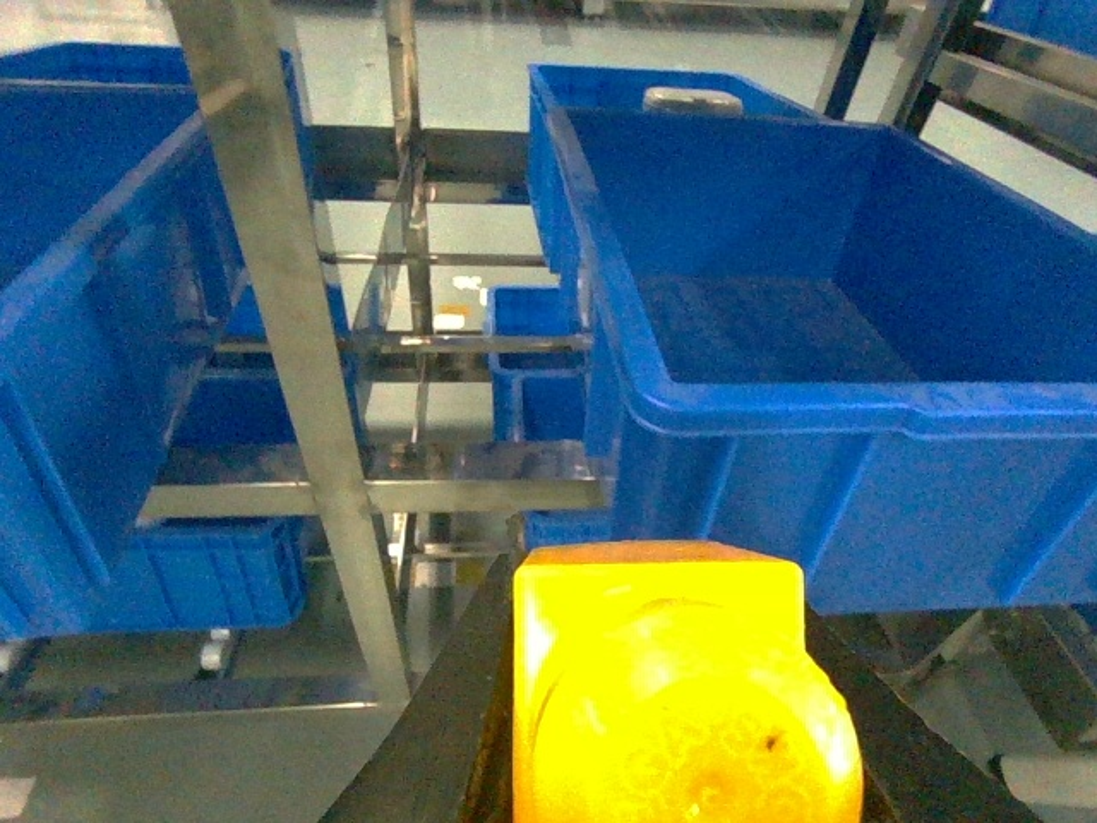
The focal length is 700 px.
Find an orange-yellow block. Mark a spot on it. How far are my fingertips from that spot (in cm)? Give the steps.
Where the fingertips would meet: at (623, 581), depth ≈ 10.0 cm
Orange-yellow block: at (671, 686), depth ≈ 6.0 cm
Ahead = object depth - fingertip depth = 6.0 - 10.0 = -4.0 cm
Right of the fingertips ≈ 0.1 cm
Down from the fingertips ≈ 0.0 cm
Distance = sqrt(ahead^2 + right^2 + down^2) = sqrt((-4.0)^2 + 0.1^2 + 0.0^2) = 4.0 cm
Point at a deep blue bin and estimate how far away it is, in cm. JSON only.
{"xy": [808, 328], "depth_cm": 70.2}
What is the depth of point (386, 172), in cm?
104.8
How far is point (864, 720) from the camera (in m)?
0.07
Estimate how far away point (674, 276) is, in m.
0.77
